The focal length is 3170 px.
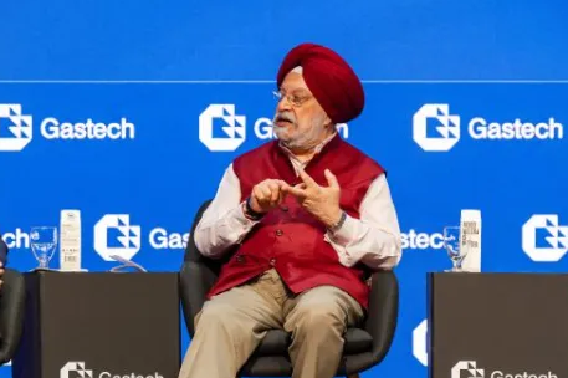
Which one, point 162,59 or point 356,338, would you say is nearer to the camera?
point 356,338

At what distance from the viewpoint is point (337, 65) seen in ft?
31.2

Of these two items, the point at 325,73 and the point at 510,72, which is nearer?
the point at 325,73

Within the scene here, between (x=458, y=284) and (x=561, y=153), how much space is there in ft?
7.39

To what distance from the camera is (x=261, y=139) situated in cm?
1135

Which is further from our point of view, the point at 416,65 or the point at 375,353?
the point at 416,65

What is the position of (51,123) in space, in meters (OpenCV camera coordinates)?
(-0.84, -0.23, 11.39)

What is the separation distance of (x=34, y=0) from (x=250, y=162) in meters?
2.17

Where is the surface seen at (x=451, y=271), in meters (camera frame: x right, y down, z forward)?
(0.49, 0.24, 9.18)

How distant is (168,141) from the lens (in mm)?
11401

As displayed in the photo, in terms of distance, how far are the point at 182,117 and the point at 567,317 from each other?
265 centimetres

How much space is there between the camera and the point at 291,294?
30.2ft

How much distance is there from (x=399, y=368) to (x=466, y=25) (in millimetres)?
1253

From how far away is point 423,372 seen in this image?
11.3m

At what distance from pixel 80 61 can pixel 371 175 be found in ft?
7.47

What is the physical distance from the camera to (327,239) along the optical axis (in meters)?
9.21

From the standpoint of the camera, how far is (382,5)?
11436 millimetres

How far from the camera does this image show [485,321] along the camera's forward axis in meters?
9.14

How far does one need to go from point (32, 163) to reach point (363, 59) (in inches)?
49.1

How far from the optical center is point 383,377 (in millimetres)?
11295

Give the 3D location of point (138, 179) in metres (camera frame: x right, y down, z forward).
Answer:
(-0.52, -0.03, 11.41)
